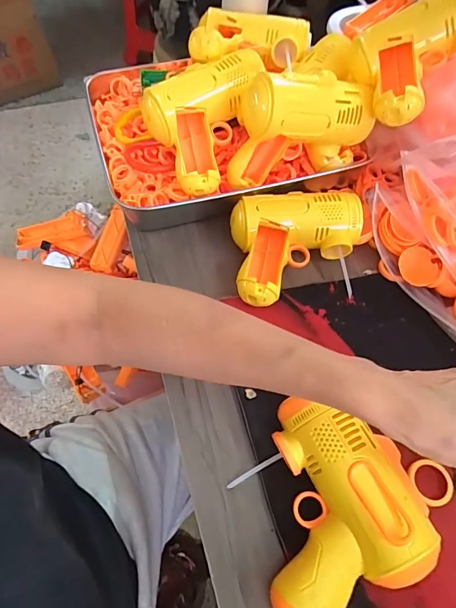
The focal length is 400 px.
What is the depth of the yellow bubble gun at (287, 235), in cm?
41.4
